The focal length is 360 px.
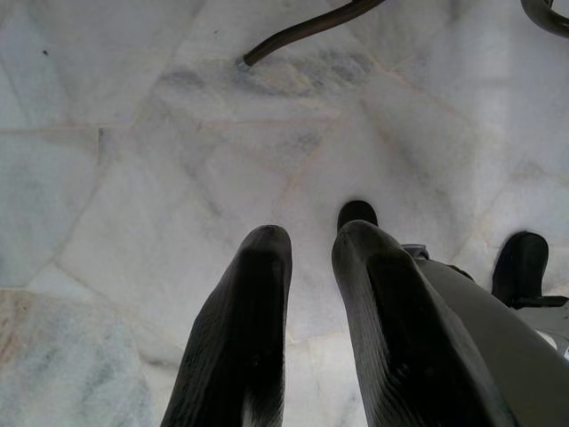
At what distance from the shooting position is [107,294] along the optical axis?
692 mm

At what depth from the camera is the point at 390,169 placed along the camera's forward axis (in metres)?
0.642

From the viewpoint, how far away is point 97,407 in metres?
0.700

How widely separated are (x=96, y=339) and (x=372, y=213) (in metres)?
0.578

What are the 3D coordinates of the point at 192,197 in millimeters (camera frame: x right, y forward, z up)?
(-177, 674, 29)

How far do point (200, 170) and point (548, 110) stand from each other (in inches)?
24.67

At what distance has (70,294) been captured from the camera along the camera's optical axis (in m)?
0.697

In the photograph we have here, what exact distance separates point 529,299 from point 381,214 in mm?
276

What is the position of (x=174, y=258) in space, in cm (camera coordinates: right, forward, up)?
(-21.2, 68.0, -8.7)

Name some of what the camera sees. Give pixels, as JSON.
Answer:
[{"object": "cable", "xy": [303, 31]}]

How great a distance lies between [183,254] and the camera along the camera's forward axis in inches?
26.72

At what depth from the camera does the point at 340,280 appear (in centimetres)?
10.0

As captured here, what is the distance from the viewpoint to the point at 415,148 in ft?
2.104

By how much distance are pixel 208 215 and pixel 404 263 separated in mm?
622

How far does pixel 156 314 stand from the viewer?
0.685 metres
